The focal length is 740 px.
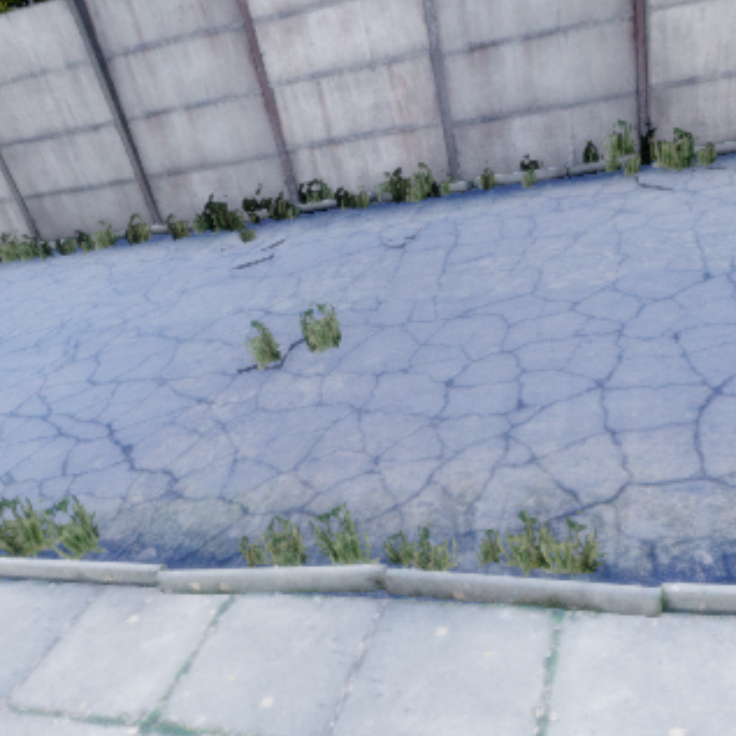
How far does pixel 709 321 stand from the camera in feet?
20.4

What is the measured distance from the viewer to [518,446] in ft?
17.0

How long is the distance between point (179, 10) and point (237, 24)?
100cm

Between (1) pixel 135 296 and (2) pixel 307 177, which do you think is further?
(2) pixel 307 177

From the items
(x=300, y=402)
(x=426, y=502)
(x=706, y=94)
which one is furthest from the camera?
(x=706, y=94)

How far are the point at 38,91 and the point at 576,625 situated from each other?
46.4 ft

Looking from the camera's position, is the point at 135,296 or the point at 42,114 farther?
the point at 42,114

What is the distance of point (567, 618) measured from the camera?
11.8 feet

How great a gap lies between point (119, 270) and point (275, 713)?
1031cm

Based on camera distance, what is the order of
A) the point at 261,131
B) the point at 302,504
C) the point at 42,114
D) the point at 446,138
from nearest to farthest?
the point at 302,504 → the point at 446,138 → the point at 261,131 → the point at 42,114

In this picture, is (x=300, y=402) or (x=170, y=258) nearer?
(x=300, y=402)

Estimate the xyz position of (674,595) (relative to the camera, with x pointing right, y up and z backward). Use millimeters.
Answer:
(1506, -1120, -3416)

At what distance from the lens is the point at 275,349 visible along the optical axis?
747 cm

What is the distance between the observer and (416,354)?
23.0 ft

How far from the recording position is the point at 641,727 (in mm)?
2933

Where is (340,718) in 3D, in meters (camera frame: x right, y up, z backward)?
(-0.13, -1.70, -3.38)

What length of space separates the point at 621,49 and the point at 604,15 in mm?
493

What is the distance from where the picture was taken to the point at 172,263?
1228cm

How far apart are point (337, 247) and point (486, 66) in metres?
3.54

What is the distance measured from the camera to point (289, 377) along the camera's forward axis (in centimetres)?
723

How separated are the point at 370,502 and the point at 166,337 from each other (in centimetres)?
492

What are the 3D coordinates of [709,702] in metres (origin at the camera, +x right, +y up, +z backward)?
(1.49, -1.46, -2.96)

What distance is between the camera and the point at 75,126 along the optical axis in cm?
1450
